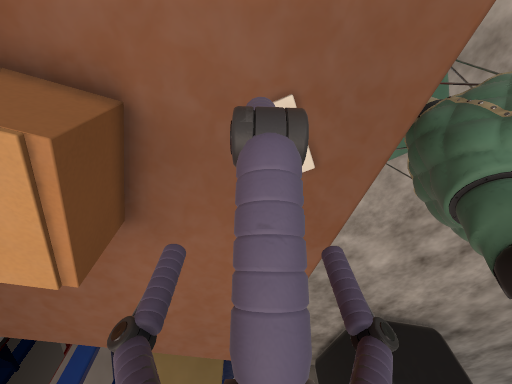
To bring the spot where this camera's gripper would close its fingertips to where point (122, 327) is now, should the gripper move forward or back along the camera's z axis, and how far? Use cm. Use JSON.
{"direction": "back", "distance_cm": 2.9}

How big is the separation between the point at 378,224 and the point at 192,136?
163.5 centimetres

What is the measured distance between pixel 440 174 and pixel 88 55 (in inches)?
27.12

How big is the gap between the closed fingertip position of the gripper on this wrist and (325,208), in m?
0.321

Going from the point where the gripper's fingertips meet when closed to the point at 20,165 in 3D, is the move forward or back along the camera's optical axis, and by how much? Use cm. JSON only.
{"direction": "forward", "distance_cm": 7.3}

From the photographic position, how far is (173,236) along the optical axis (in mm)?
455

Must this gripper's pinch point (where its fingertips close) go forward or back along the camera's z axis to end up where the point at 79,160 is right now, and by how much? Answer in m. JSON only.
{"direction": "forward", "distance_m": 0.117}

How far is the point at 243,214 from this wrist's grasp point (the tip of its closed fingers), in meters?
0.089

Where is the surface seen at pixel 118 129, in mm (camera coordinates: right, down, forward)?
(-189, -86, 318)

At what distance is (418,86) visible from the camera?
0.312 meters

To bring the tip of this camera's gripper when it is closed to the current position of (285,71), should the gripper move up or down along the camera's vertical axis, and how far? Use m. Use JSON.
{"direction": "up", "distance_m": 0.169}

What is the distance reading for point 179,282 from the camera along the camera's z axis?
1.758ft

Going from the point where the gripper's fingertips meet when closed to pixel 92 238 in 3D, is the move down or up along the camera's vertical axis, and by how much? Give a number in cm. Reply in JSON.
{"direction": "down", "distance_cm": 5.0}

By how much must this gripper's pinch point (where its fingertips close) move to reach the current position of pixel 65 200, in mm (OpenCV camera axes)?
(-197, -5, 109)

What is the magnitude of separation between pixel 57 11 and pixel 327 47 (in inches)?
12.35

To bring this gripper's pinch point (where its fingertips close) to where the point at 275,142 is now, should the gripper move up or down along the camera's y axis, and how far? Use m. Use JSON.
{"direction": "up", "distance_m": 0.023}

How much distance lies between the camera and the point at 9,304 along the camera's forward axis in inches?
22.44

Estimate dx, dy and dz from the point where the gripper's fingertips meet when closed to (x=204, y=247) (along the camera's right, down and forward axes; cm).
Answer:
(-10.5, 10.0, 34.4)

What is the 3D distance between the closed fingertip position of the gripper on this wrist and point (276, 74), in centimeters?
23.9

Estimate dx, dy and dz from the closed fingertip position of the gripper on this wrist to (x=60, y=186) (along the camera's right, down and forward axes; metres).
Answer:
(-0.192, -0.019, 0.096)
